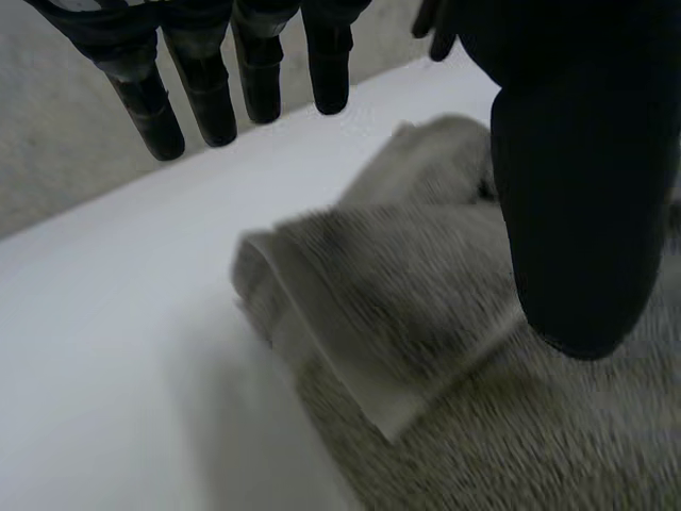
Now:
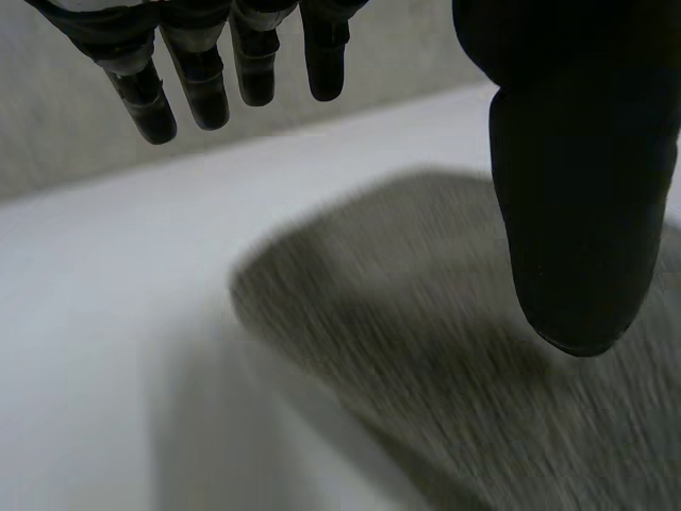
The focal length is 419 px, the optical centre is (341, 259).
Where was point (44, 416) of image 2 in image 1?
[111, 398]
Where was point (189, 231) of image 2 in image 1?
[200, 225]
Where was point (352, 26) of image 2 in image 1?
hidden
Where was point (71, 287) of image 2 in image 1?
[104, 291]
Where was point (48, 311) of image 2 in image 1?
[88, 314]
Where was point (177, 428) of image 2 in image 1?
[232, 387]
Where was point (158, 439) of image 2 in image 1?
[217, 398]
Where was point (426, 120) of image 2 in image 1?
[397, 92]
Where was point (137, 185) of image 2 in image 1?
[139, 194]
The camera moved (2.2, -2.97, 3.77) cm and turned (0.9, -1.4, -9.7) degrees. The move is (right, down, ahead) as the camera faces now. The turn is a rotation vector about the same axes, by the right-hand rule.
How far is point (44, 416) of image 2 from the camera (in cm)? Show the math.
Match in image 1: (111, 398)
Lens distortion: small
With the camera's turn undone = (111, 398) rotated by (-0.9, 1.4, 9.7) degrees = (103, 364)
Disparity in x = 103 - 44 = 59 px
Pixels from centre = 103 - 341 = -238 px
Depth = (focal length * move right - pixels from centre * move ahead) / disparity = (419 * 2.2 - (-238) * 3.77) / 59 = (921.8 - (-897.26)) / 59 = 1819.06 / 59 = 30.8 cm
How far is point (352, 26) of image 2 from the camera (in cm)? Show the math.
Match in image 1: hidden, so can't triangulate
Estimated depth: about 67.6 cm
